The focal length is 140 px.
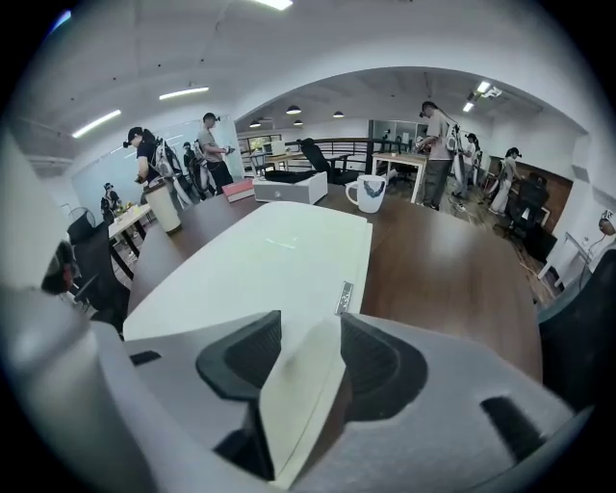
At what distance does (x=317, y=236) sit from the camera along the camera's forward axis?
21.0cm

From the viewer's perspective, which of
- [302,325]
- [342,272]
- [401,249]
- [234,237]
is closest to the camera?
[302,325]

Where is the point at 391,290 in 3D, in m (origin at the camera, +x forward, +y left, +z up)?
(0.199, -0.125, -0.073)

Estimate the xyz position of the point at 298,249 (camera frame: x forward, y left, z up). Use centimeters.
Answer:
(19.1, 1.4, -1.0)

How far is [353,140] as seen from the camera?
2.28 metres

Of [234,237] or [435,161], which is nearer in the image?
[234,237]

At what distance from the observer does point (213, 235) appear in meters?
0.37

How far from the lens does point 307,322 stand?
0.425 ft

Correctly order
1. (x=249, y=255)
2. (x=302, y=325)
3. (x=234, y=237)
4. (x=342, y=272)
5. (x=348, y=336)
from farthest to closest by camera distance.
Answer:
1. (x=234, y=237)
2. (x=249, y=255)
3. (x=342, y=272)
4. (x=302, y=325)
5. (x=348, y=336)

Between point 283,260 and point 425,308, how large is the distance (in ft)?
0.70

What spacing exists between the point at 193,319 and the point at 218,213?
1.542ft

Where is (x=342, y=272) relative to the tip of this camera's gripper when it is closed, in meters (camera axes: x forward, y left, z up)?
(0.051, -0.044, 0.019)

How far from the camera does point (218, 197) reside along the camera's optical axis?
661mm

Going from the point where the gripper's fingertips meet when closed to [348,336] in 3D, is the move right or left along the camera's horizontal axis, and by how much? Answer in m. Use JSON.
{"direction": "right", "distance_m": 0.036}

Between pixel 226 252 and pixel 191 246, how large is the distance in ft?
0.81

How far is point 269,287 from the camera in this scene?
0.15 m

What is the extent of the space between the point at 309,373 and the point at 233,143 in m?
5.98

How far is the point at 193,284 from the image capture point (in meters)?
0.15

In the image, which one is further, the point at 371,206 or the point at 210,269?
the point at 371,206

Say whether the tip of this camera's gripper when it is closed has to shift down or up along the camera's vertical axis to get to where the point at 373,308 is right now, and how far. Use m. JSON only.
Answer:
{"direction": "down", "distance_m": 0.038}

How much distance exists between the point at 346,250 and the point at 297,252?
62 mm

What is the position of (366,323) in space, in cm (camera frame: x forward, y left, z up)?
(8.3, -3.7, -5.2)

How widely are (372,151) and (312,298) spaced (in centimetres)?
278.6

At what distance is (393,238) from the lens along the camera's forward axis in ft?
0.98

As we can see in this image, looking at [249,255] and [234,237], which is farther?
[234,237]

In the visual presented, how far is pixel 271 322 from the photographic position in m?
0.09

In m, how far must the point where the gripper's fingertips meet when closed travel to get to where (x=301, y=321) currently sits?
0.03
